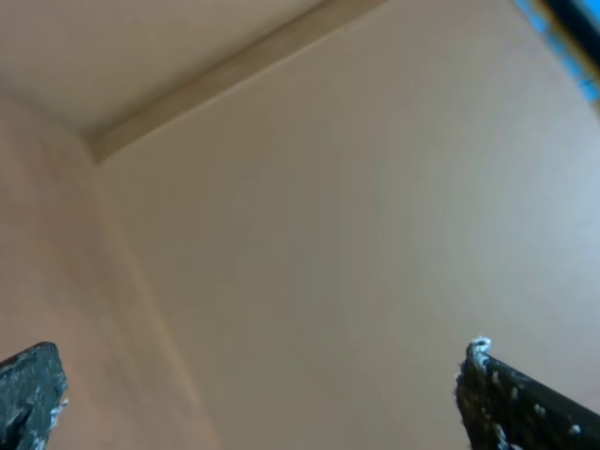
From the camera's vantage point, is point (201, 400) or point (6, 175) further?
point (201, 400)

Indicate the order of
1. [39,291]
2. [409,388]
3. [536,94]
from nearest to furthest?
[39,291], [409,388], [536,94]

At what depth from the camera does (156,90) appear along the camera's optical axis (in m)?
0.725

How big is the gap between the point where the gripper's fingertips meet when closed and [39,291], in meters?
0.406

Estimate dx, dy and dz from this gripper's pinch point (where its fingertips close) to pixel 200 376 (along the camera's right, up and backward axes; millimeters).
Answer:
(-151, -209, -544)

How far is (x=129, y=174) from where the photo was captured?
0.706 m

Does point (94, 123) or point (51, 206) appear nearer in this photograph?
point (51, 206)

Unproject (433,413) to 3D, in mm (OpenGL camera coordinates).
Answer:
(194, -276, -610)

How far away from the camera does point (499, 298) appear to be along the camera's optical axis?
24.76 inches

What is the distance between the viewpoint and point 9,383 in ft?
0.236

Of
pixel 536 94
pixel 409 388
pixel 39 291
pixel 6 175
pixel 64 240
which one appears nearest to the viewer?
pixel 39 291

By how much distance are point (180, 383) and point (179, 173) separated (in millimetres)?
346

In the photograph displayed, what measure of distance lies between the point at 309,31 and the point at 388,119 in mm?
217

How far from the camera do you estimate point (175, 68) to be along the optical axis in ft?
2.297

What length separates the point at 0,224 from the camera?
0.397 m

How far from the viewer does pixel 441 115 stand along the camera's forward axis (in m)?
0.683

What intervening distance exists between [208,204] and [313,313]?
0.252m

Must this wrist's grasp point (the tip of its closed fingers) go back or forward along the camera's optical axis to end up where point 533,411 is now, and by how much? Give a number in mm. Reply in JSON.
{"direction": "back", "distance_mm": 20}

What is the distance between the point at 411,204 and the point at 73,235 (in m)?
0.502

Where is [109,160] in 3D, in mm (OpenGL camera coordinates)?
(-347, 117, -713)

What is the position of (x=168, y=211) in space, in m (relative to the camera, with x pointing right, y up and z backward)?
(-0.229, 0.023, -0.689)

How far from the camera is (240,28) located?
693 millimetres

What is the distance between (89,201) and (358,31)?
537 millimetres

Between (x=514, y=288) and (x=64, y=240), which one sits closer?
(x=64, y=240)

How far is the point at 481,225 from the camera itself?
25.51 inches

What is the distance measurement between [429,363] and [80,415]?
474 mm

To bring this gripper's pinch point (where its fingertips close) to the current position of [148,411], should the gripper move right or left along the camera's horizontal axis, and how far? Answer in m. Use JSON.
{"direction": "left", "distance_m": 0.175}
